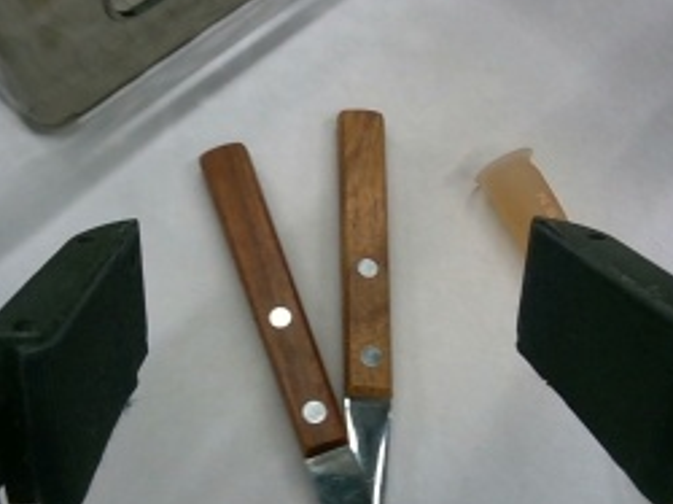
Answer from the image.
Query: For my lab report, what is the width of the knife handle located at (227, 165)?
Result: 13 mm
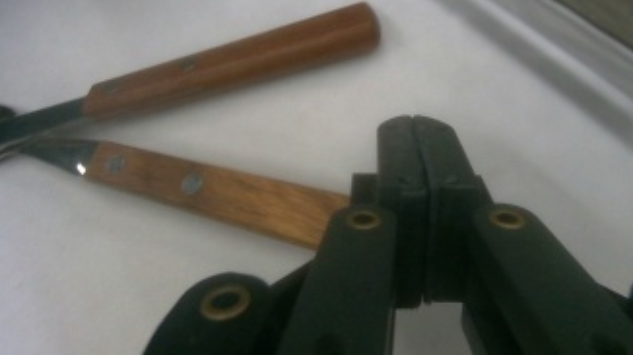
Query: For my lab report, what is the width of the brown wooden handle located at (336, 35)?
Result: 14 mm
